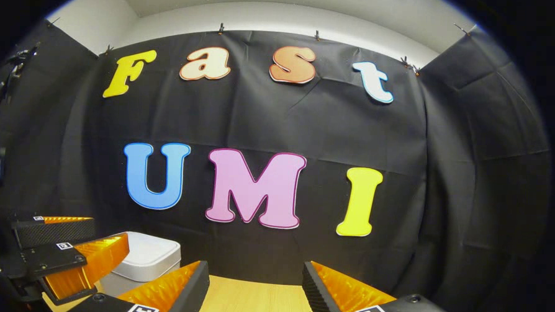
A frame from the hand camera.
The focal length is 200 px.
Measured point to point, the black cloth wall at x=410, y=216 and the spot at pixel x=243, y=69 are 110.4 cm apart.
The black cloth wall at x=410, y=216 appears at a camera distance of 77.1 cm.
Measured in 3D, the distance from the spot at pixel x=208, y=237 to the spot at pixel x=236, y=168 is 34.7 cm.
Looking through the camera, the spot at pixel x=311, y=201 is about 73.6 cm away.
